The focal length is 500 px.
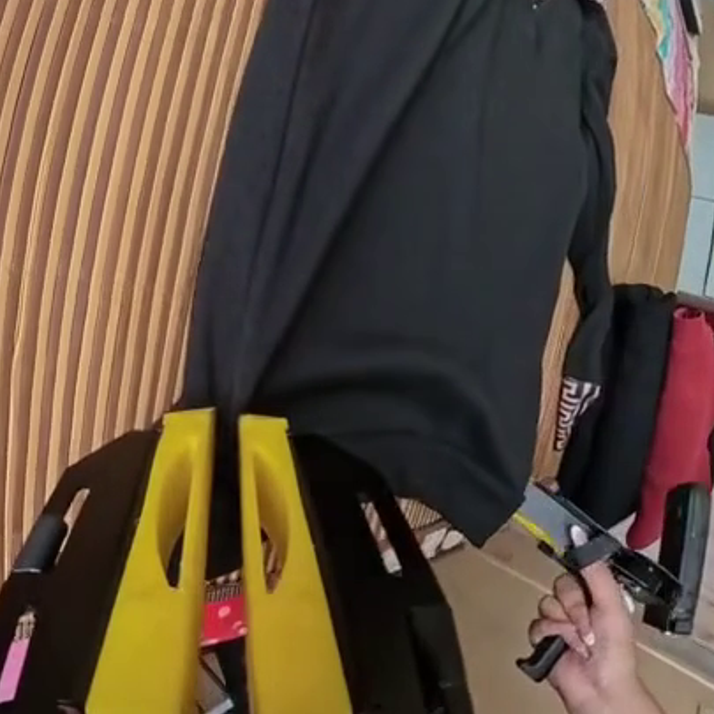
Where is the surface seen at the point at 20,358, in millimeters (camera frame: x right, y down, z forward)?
(-107, -2, 135)

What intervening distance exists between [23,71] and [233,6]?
0.09m

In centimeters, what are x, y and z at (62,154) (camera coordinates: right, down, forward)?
(-9.0, -6.9, 13.5)

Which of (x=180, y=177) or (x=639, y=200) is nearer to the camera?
(x=180, y=177)

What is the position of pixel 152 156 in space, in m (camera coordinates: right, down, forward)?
(-0.067, -0.072, 0.156)

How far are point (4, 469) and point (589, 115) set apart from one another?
48.4 cm

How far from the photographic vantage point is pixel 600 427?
0.73m

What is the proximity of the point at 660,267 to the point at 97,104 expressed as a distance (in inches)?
47.52

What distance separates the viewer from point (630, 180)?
72.5 cm

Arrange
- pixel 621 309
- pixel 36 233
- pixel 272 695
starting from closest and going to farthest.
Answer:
pixel 272 695 < pixel 36 233 < pixel 621 309

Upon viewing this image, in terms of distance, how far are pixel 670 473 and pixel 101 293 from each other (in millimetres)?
805

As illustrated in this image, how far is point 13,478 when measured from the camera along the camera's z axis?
13.7cm

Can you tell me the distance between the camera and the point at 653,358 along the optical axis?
0.65m

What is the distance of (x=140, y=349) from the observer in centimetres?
16.7

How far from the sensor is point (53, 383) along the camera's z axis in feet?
0.48

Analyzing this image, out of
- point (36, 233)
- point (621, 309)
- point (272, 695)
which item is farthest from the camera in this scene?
point (621, 309)

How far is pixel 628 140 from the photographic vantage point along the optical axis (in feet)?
2.25

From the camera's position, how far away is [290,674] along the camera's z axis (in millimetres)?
62

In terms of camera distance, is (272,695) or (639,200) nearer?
(272,695)

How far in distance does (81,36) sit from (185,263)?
8.9cm

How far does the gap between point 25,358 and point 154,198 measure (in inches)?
2.80

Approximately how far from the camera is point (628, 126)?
679mm
